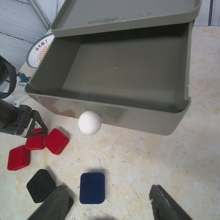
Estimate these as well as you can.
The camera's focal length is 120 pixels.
Alignment to the navy box at <92, 187>, two components please: lateral and vertical. (in mm) Answer: Left by 39 mm and down by 157 mm.
How far does the hand have to reach forward to get level with the navy box at <92, 187>? (in mm) Answer: 111 mm.
